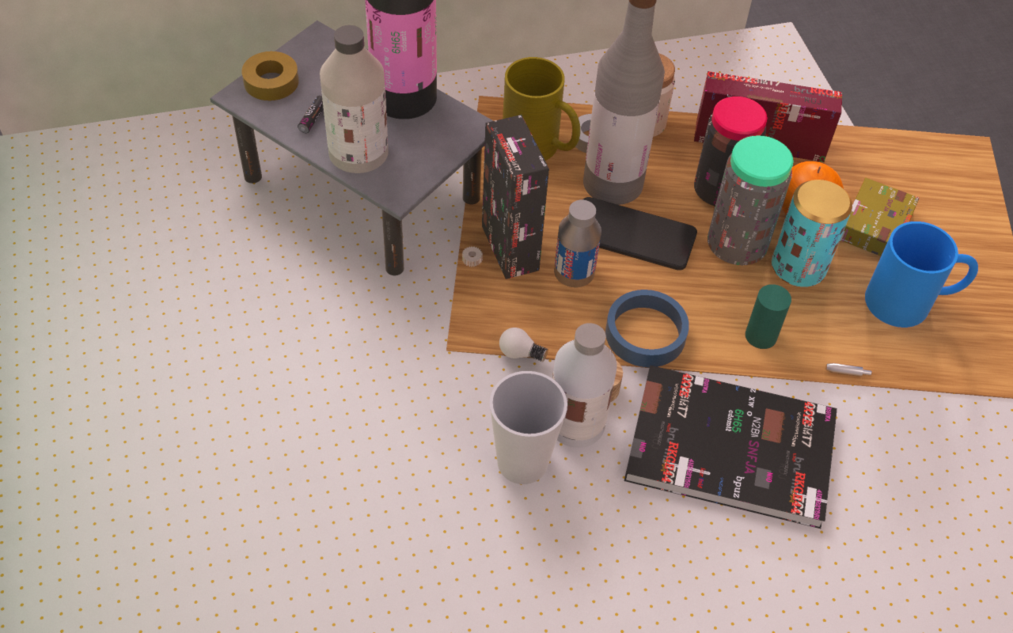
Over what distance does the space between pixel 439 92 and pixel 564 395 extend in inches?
17.04

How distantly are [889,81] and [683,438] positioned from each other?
1847mm

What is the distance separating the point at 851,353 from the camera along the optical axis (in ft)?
4.497

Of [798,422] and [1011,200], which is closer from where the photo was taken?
[798,422]

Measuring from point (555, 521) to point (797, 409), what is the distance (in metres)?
0.295

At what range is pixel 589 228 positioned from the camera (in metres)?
1.346

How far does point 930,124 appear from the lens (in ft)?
9.034

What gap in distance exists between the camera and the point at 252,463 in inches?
49.51

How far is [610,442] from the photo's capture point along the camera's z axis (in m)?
1.290

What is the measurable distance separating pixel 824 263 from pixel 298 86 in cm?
64.5

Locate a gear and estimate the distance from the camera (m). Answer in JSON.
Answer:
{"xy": [470, 253], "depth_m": 1.430}

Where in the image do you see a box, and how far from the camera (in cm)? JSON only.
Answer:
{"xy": [785, 110], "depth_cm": 149.4}

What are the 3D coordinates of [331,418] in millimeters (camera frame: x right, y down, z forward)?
(-188, 109, 1294)

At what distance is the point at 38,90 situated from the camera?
1660 millimetres

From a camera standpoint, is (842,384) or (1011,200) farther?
(1011,200)

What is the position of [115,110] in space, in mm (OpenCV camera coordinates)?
(-557, -294, 1721)

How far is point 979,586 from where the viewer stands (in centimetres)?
120.6

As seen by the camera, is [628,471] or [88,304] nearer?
[628,471]

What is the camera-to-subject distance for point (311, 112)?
4.486ft
